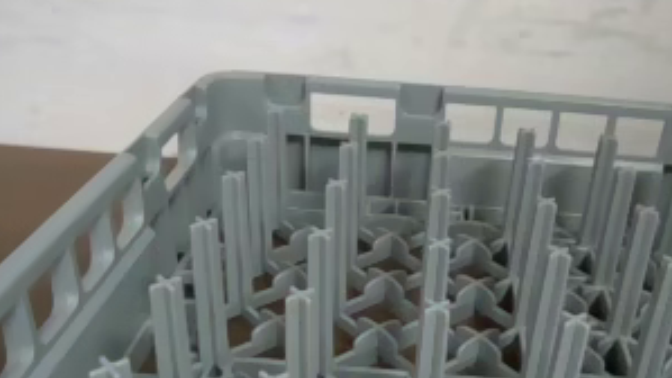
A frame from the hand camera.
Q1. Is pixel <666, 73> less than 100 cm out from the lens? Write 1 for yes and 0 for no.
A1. 1

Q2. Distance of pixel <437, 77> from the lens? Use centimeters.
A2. 59.6 cm

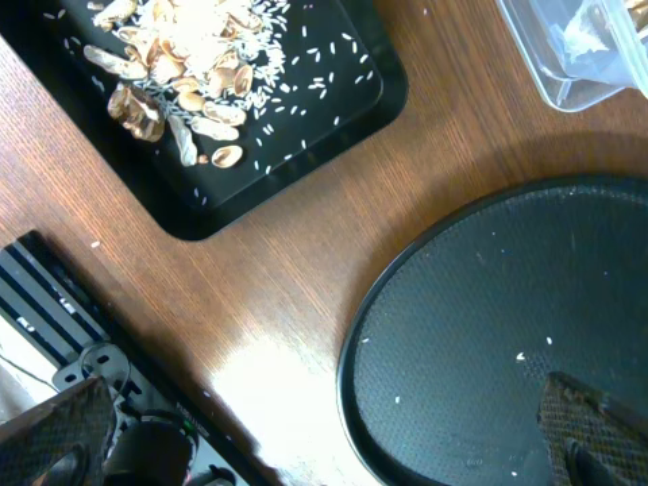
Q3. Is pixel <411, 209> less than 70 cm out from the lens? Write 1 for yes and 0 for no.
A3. 1

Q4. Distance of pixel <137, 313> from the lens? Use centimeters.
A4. 36.8 cm

